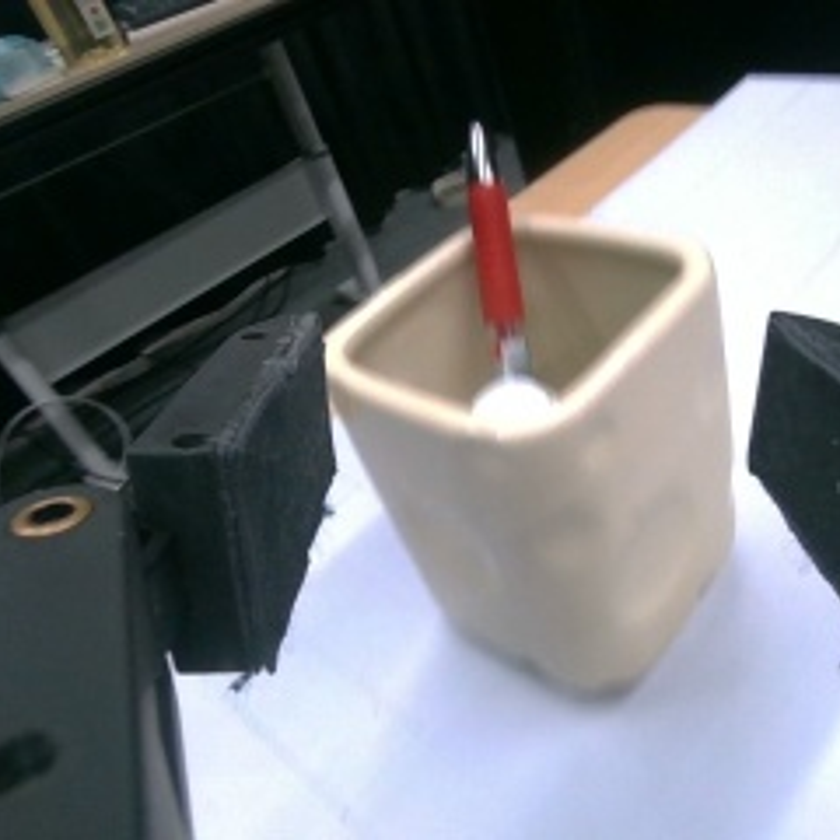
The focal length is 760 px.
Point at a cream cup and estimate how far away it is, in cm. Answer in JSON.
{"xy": [558, 474], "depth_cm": 15.6}
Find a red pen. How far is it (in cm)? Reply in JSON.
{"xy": [495, 253], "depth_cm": 21.1}
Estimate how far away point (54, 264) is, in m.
1.417
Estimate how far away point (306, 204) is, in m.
1.736
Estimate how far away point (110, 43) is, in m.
1.034
